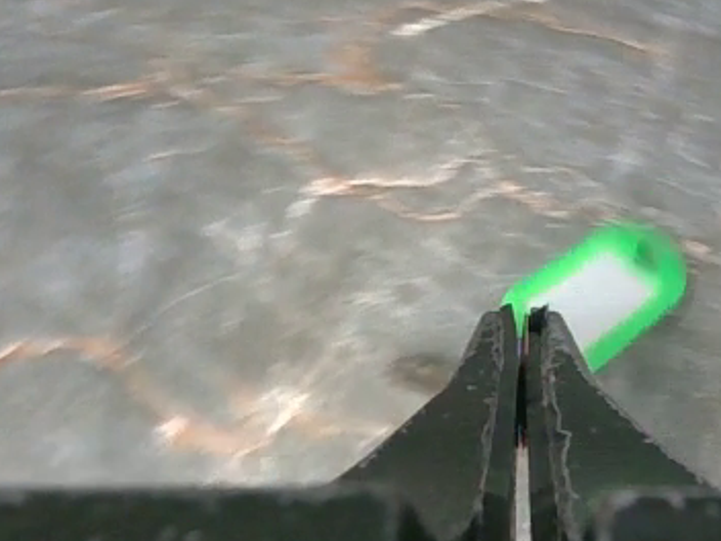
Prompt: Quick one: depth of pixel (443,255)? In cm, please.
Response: 19.5

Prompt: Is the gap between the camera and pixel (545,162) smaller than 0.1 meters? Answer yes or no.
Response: No

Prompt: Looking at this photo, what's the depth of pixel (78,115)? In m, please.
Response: 0.222

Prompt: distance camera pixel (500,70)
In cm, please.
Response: 19.1

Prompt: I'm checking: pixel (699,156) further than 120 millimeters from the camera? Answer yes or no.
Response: Yes

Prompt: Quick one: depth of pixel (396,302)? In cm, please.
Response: 19.9

